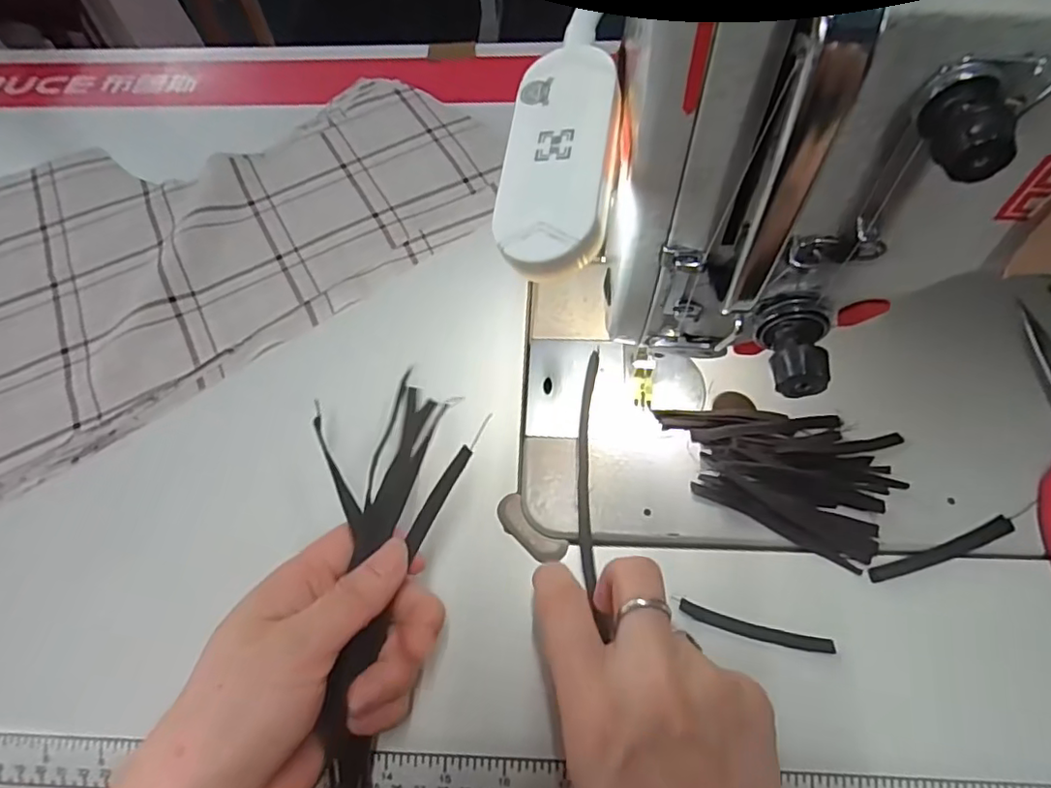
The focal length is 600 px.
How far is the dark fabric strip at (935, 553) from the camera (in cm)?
28.1
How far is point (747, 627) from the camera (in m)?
0.267
